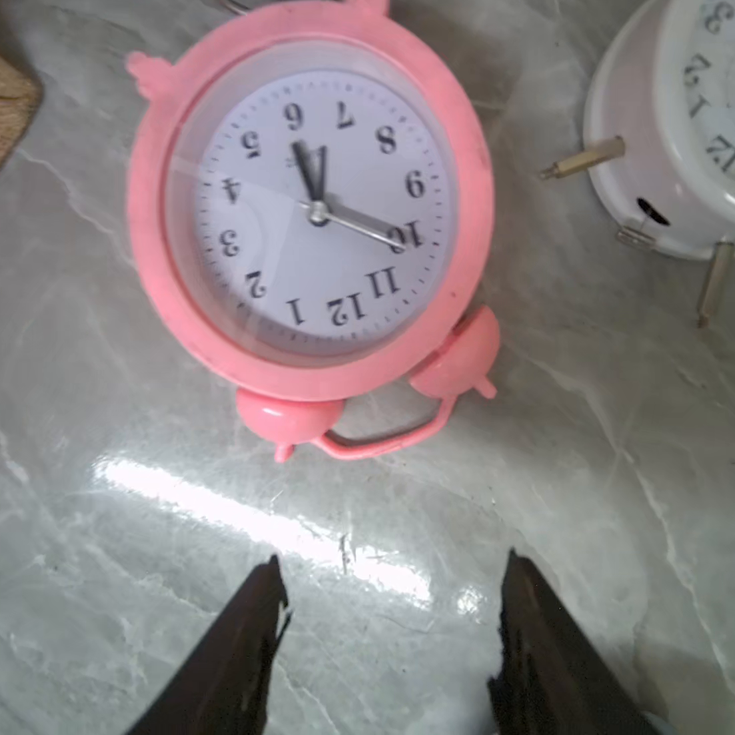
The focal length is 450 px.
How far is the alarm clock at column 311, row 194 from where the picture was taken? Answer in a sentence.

It's roughly 13.6cm from the lens.

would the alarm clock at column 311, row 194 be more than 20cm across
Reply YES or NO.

NO

